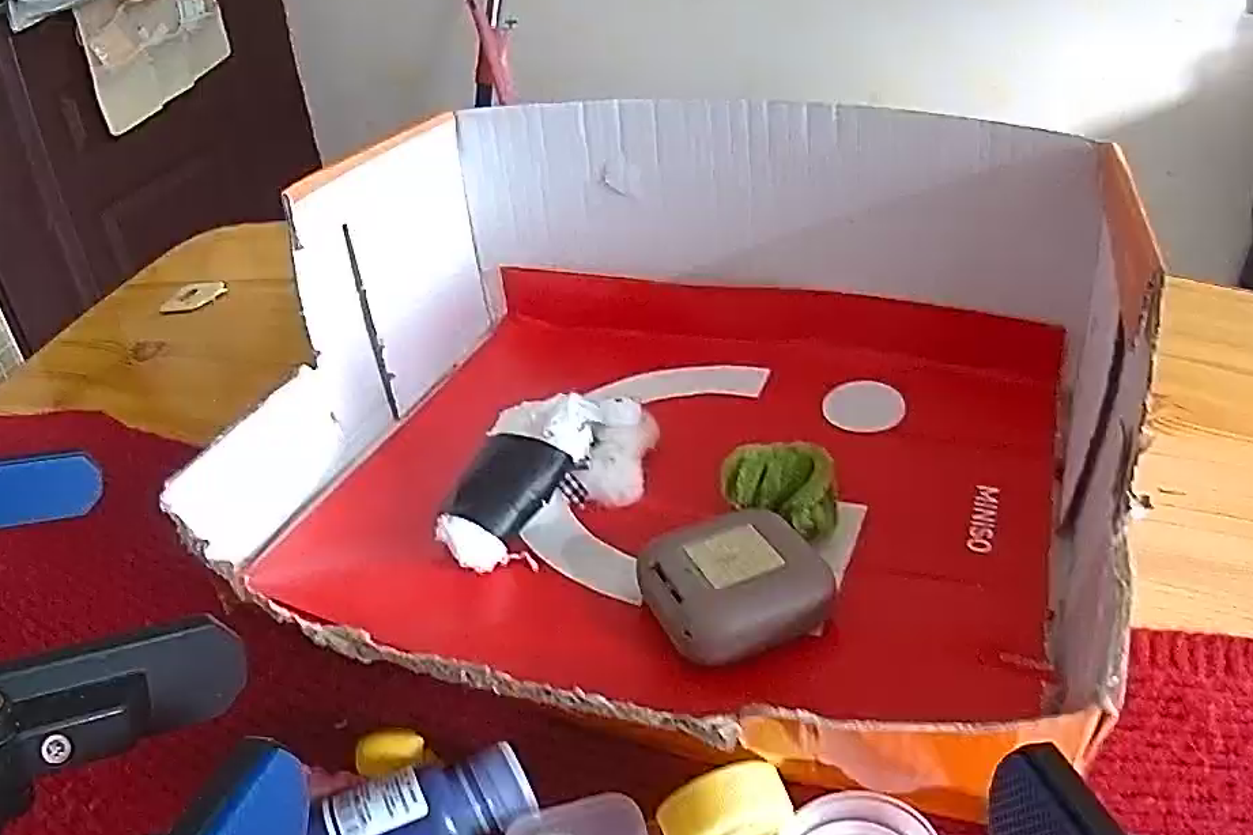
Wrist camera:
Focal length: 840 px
Prompt: Sorting the black-and-white plush roll seen at (535, 480) and the green woolly ball seen at (781, 487) by pixel x in descending order, which comes first, the green woolly ball seen at (781, 487) or the black-and-white plush roll seen at (535, 480)?
[A] the black-and-white plush roll
[B] the green woolly ball
Response: [B] the green woolly ball

Prompt: If you kept only the pixel columns with index above width / 2, would the purple bottle seen at (412, 819) still be visible?
[A] no
[B] yes
Response: [A] no

Prompt: In a Cartesian frame with y pointing up over the image, would subtracting the y of the green woolly ball seen at (781, 487) from the y of the purple bottle seen at (412, 819) give a positive or negative number?
[A] positive
[B] negative
Response: [B] negative

Prompt: Which way should the camera turn, right or left, for the purple bottle seen at (412, 819) to still be visible after whatever is at the centre of the current view has left the frame?
[A] right
[B] left
Response: [B] left

Prompt: Turn the image a quarter turn anticlockwise: which of the green woolly ball seen at (781, 487) or the purple bottle seen at (412, 819) is then nearer the right-hand edge?
[A] the green woolly ball
[B] the purple bottle
Response: [B] the purple bottle

